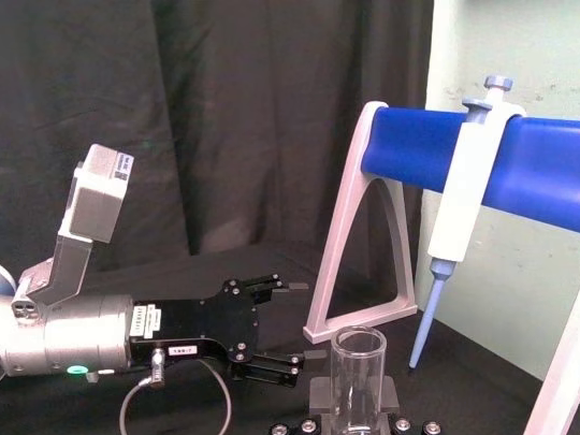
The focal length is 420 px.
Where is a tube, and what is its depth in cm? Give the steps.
Pixel: (357, 360)
Endpoints: (332, 401), (380, 401)
Apparent size = 380 − 332 = 48 px
Physical size ≈ 1.6 cm
Depth = focal length × physical size ÷ apparent size = 420 × 1.6 ÷ 48 = 14.0 cm
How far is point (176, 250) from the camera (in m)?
0.757
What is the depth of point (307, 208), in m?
0.843
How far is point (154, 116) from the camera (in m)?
0.653
